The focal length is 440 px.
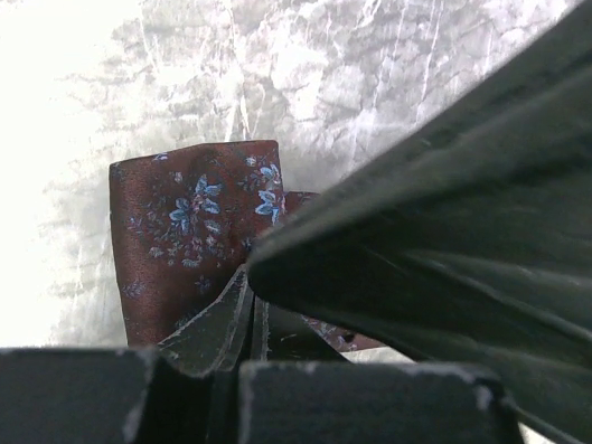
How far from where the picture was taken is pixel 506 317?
70 millimetres

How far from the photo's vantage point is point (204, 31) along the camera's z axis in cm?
15.5

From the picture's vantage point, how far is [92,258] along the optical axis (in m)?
0.144

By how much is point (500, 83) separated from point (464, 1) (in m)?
0.174

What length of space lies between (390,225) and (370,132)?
129mm

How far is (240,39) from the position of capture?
0.161 metres

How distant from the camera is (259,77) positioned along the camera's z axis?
0.542 ft

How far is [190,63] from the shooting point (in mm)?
154

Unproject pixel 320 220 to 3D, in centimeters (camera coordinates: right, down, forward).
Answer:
(0.4, 0.0, 7.6)

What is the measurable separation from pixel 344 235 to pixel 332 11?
5.37 inches

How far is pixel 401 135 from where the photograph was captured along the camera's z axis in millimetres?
195

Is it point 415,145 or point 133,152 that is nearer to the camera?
point 415,145

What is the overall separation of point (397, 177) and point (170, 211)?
8.8cm

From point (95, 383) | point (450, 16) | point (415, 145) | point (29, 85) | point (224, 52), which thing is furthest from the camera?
point (450, 16)

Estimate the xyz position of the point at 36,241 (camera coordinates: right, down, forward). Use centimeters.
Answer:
(-8.3, 0.6, 13.6)

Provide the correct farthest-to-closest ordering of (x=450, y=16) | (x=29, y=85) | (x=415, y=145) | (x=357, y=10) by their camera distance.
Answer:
(x=450, y=16) > (x=357, y=10) > (x=29, y=85) > (x=415, y=145)

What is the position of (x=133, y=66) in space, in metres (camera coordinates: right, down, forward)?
(-0.055, -0.053, 0.145)

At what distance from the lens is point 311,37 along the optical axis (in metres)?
0.173

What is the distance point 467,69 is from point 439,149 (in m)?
0.170

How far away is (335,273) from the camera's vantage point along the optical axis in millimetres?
79

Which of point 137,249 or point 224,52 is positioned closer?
point 137,249

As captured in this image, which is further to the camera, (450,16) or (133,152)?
(450,16)

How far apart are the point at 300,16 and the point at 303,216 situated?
11.9 centimetres
